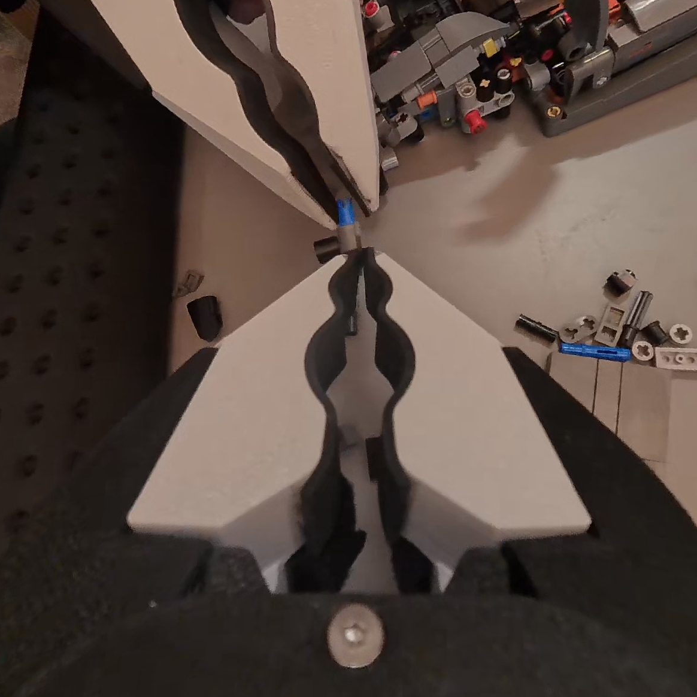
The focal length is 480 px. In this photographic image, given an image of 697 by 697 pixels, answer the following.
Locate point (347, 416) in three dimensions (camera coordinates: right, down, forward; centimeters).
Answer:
(0.0, 2.7, 20.4)

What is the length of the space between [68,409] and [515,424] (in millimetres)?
199

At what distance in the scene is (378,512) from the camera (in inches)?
7.61

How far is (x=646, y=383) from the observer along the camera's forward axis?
17.0 centimetres

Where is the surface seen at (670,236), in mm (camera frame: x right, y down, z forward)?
(130, -46, 186)

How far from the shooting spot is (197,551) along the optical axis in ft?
0.210

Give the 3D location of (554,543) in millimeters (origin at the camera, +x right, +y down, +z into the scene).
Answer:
(27, 25, 64)

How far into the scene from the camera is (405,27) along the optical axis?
0.648 feet

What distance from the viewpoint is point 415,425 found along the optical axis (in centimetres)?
8.0

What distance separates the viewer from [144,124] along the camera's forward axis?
24.6cm

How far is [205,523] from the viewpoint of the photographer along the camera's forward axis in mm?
67

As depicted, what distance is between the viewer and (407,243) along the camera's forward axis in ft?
0.702

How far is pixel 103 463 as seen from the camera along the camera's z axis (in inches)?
2.95

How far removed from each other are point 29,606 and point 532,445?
0.224 feet
